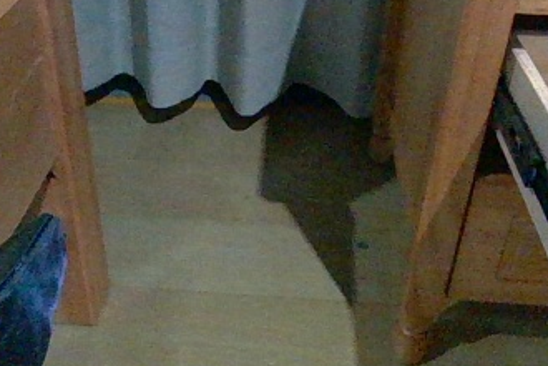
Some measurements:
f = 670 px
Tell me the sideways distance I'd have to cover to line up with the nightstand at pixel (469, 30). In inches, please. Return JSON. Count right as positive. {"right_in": 5.4}
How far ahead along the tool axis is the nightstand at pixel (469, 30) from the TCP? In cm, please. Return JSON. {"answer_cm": 35.8}
